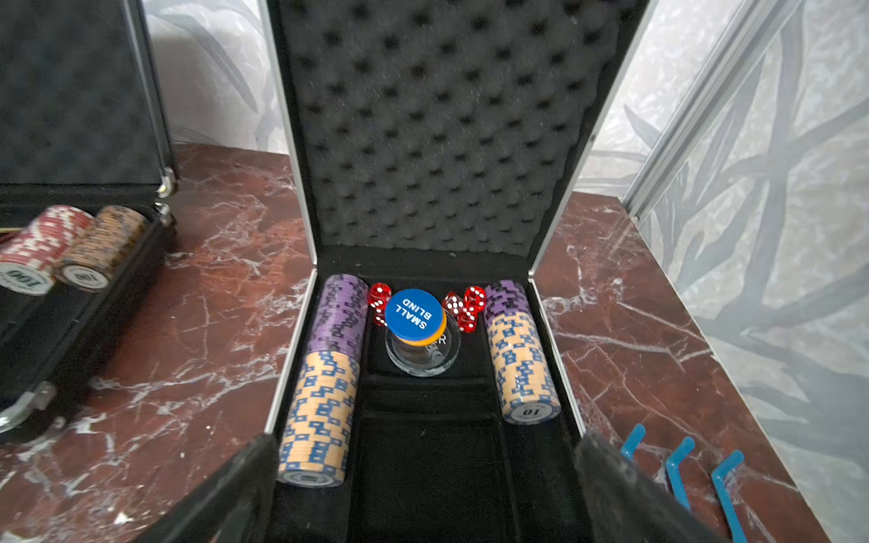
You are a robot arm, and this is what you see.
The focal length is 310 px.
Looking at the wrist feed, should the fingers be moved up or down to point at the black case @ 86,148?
Camera frame says up.

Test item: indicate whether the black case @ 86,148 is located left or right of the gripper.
Left, that's it.

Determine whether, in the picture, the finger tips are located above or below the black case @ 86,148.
The finger tips appear below the black case @ 86,148 in the picture.

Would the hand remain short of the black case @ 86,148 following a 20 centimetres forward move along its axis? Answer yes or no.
yes

